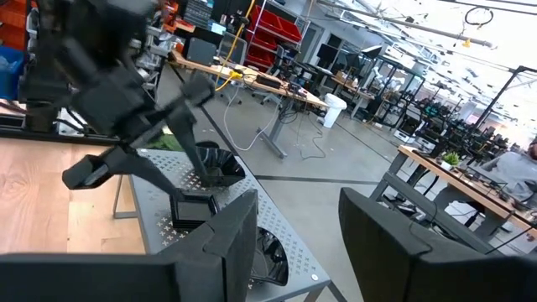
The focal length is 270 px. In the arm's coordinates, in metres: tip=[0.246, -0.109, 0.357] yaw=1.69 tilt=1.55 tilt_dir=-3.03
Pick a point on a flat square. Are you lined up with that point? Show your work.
Flat square: at (194, 208)
Where the gripper would land, going straight down: below the image
Gap right in the image ≈ -0.050 m
Gap up in the image ≈ 0.223 m
Image right, in the arm's axes = (cos(yaw), sin(yaw)) = (cos(1.69), sin(1.69)) = (-0.119, 0.993)
Image up, in the arm's axes = (-sin(yaw), cos(yaw)) = (-0.993, -0.119)
Move = gap right × image right + gap up × image up = -0.050 × (-0.119, 0.993) + 0.223 × (-0.993, -0.119) = (-0.215, -0.076) m
New position = tip + move = (0.246, -0.109) + (-0.215, -0.076) = (0.031, -0.185) m
Length of the move = √((-0.215)² + (-0.076)²) = 0.228 m
Lined up (within 0.02 m)? 0.228 ≥ 0.02, so no
